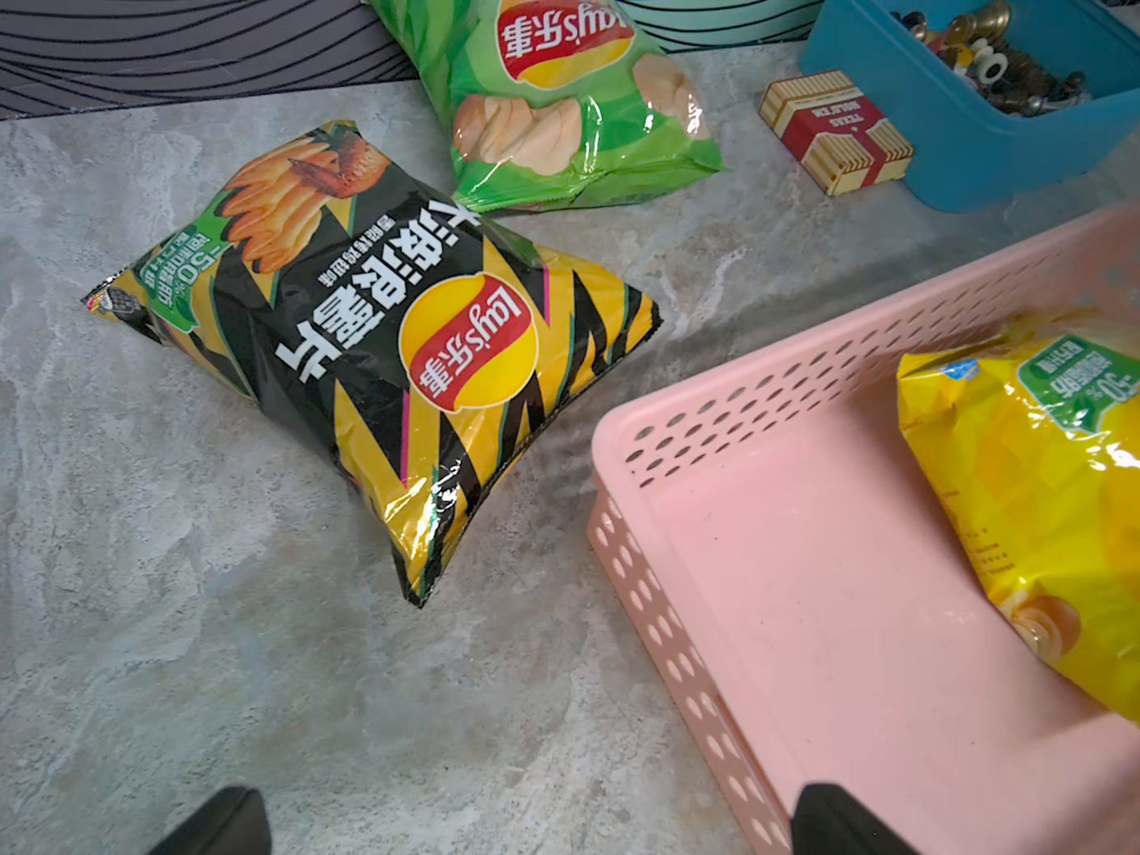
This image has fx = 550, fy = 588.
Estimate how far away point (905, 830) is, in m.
0.224
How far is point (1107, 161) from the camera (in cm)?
42.8
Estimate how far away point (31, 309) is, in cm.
28.7
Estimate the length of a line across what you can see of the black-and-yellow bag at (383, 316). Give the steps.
Real size ≈ 18.1 cm
Edges: (232, 179), (525, 446)
Size in the image = √((525 − 232)² + (446 − 179)²) = 396 px
